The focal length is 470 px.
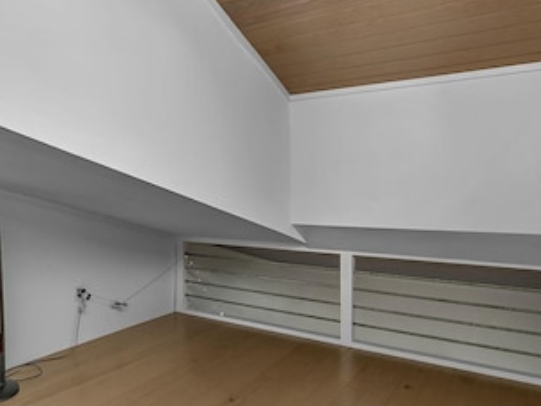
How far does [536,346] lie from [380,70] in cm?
178

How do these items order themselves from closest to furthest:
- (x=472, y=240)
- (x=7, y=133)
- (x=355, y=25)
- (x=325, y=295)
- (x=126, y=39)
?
(x=7, y=133), (x=126, y=39), (x=355, y=25), (x=472, y=240), (x=325, y=295)

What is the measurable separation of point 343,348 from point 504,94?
1843mm

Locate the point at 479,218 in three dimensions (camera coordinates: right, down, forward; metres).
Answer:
(1.07, 0.08, 2.70)

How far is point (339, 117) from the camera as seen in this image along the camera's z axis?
9.90ft

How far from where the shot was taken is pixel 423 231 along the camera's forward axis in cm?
290

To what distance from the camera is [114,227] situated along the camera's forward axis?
135 inches

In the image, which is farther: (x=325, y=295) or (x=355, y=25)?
(x=325, y=295)

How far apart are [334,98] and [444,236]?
1.05 meters

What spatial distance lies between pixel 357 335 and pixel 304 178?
1.14 m

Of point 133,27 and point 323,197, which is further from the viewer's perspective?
point 323,197

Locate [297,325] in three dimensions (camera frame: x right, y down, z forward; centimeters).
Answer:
(17, 90, 358)

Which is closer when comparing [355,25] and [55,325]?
[355,25]

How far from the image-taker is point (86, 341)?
3174 millimetres

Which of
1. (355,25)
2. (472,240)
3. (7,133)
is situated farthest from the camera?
(472,240)

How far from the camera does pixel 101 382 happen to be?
2.59 metres

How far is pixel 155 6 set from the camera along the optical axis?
205 centimetres

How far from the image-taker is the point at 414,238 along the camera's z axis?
9.99 feet

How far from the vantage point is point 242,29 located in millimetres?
2585

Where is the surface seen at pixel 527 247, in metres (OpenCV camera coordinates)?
(1.35, 0.23, 2.79)

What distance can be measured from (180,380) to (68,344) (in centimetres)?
92

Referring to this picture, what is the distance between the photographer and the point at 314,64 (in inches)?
110

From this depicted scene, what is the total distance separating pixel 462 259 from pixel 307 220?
937mm
